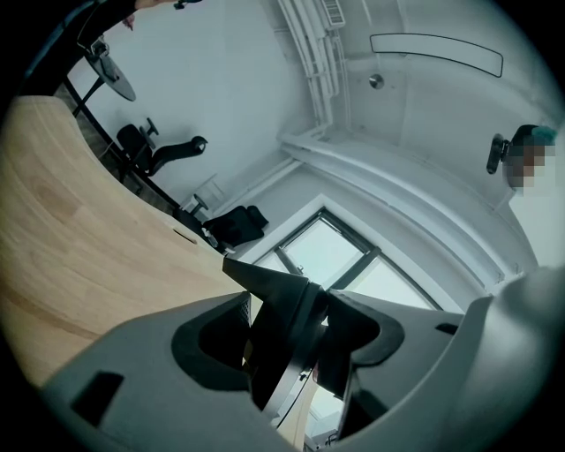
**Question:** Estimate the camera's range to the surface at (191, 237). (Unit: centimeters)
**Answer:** 47.8cm

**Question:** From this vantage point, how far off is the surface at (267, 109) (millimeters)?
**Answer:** 1615mm

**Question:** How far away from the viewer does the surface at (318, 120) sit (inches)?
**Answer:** 73.9in

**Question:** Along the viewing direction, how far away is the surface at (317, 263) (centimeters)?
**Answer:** 159.5cm

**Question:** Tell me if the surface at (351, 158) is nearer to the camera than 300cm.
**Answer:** yep

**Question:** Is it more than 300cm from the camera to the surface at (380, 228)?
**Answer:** nope

